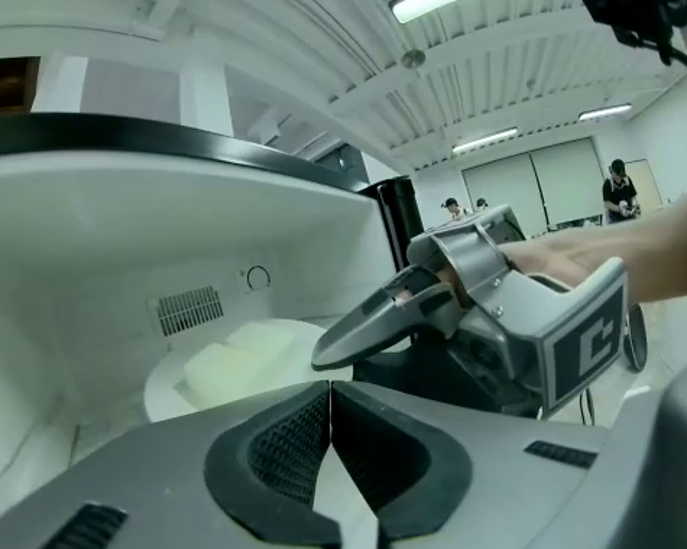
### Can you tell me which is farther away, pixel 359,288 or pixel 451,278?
pixel 359,288

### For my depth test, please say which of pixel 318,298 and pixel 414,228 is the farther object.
pixel 318,298

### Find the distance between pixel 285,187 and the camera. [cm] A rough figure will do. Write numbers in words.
fifteen centimetres

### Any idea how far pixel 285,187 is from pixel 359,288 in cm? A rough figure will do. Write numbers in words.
twenty-one centimetres

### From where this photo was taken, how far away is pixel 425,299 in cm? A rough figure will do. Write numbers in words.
fourteen centimetres

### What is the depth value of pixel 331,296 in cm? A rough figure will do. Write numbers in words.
thirty-six centimetres

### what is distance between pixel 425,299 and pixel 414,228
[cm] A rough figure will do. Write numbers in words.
nineteen centimetres

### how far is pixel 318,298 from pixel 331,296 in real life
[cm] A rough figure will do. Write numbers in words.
three centimetres

